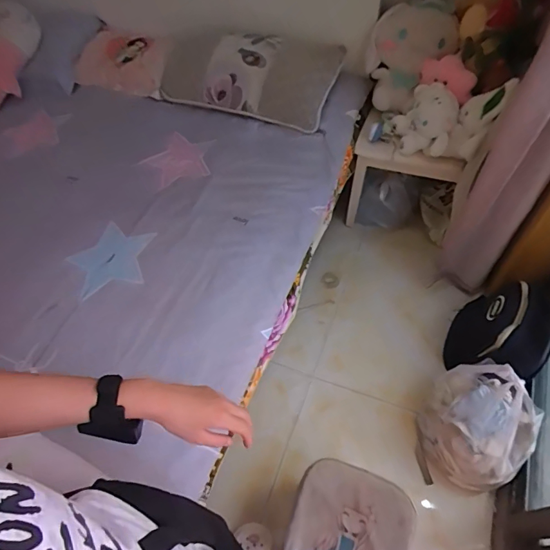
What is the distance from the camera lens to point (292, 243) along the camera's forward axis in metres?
1.147

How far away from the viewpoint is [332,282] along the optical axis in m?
1.573

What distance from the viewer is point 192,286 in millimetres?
1029

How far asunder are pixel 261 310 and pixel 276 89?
70.1cm

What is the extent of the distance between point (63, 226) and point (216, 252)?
1.718 ft

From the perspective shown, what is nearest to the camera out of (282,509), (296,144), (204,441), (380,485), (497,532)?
(204,441)

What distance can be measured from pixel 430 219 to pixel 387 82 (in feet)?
1.792

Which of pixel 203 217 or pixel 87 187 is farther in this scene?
pixel 87 187

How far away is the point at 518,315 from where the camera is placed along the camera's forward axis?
3.657 feet

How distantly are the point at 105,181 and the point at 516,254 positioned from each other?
4.272ft

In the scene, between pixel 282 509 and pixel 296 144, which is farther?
pixel 296 144

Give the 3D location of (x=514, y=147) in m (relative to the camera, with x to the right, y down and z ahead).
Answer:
(0.597, -0.318, 1.017)

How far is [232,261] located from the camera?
1.089 metres

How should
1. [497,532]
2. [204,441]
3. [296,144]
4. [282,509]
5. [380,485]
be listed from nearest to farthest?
[204,441] < [380,485] < [497,532] < [282,509] < [296,144]

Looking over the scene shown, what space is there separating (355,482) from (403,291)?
759 mm

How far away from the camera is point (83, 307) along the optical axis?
0.980 meters

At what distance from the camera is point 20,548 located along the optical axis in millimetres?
220

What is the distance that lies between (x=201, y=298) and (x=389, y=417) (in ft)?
2.424

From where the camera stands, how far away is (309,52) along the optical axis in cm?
126.4

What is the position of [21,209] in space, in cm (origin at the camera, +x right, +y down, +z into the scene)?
(-76.8, -19.8, 123.9)

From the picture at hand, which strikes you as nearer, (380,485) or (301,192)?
(380,485)

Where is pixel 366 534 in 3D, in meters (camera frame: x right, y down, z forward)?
(0.202, 0.577, 0.908)

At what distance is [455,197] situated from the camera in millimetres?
1413
